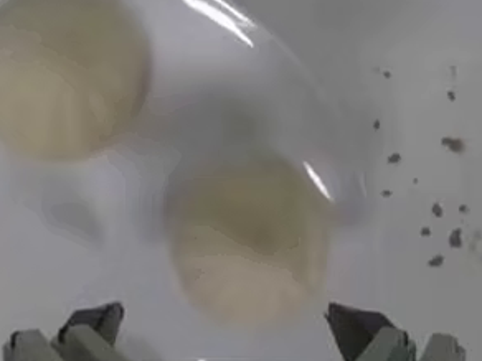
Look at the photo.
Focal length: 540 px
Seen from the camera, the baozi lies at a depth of 284mm.
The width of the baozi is 86mm.
